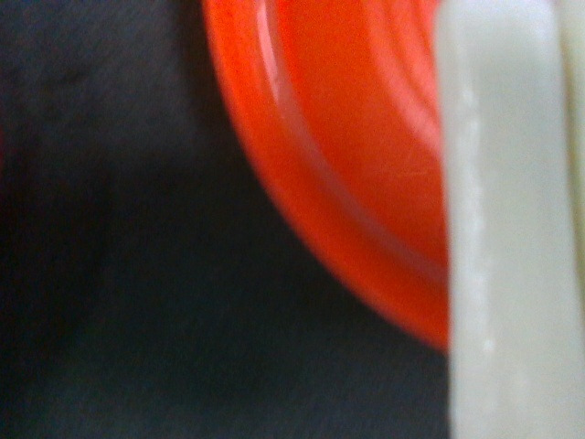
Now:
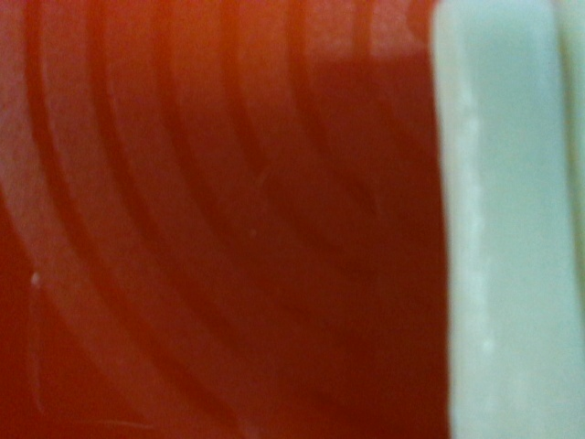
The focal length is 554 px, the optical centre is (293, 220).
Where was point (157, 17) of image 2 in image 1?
out of view
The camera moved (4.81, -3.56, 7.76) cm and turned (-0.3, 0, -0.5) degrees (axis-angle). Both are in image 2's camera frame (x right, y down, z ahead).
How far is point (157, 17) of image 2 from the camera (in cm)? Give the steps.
In image 1: out of view, so can't triangulate
Estimated depth: about 6.0 cm
